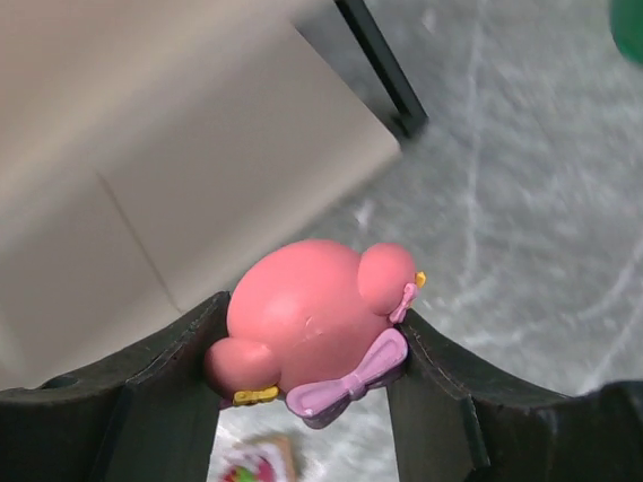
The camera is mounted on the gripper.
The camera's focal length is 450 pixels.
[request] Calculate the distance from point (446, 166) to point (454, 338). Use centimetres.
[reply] 14.3
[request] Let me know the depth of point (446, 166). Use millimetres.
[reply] 378
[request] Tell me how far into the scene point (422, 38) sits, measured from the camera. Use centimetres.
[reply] 41.1
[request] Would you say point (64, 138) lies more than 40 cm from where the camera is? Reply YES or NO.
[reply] NO
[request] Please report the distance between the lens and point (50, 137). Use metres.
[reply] 0.173
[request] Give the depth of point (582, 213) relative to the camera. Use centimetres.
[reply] 34.6
